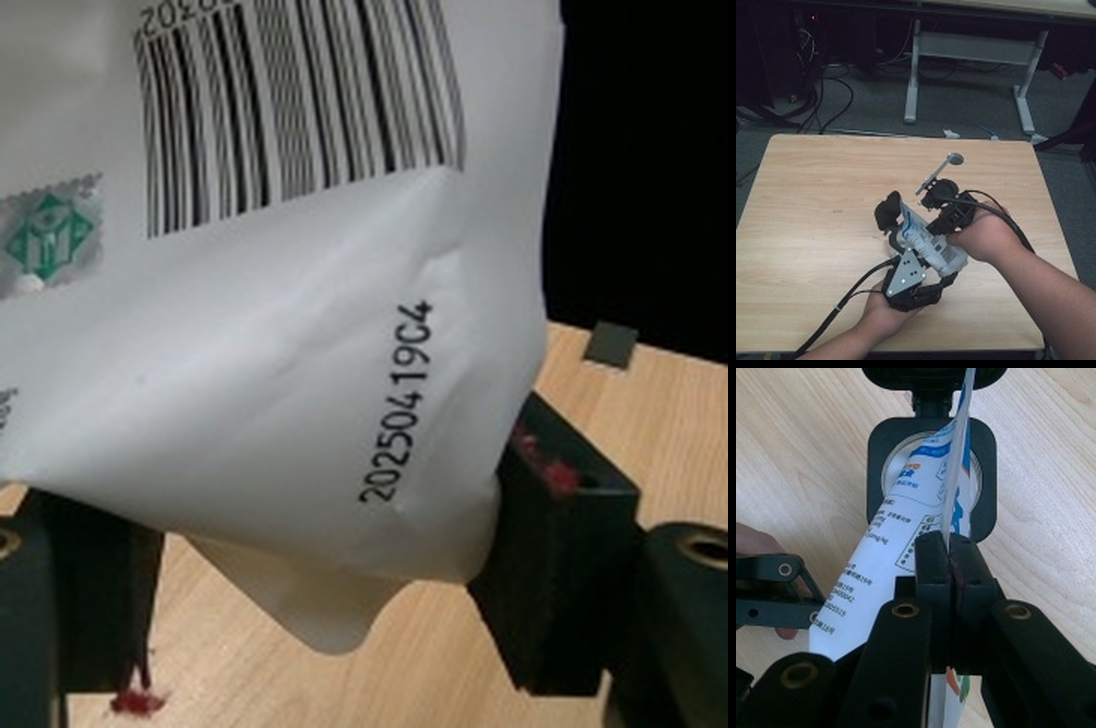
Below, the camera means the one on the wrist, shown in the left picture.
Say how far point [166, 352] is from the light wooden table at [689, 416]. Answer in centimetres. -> around 32.8 centimetres
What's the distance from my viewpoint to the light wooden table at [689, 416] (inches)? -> around 13.8 inches
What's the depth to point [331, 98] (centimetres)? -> around 6.7 centimetres
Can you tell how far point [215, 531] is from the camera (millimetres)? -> around 69 millimetres
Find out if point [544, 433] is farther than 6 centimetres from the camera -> yes
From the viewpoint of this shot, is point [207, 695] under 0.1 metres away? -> no
